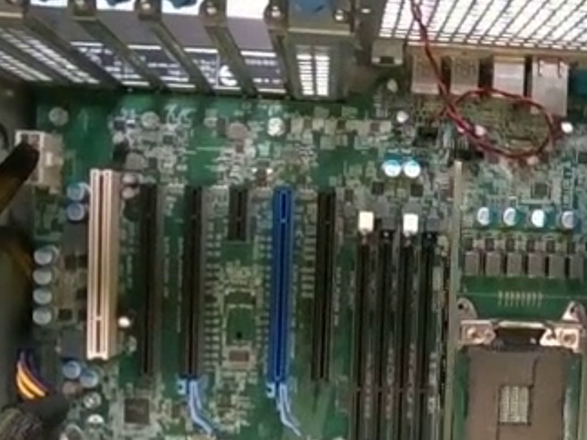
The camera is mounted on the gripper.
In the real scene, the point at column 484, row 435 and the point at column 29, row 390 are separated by 20.9 centimeters, point to point.
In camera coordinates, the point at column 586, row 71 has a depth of 32.8 centimeters.
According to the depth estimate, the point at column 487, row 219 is 33.4 centimeters from the camera.
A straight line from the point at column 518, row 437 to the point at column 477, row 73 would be 17.7 centimeters long.
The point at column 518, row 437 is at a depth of 33.7 centimeters.
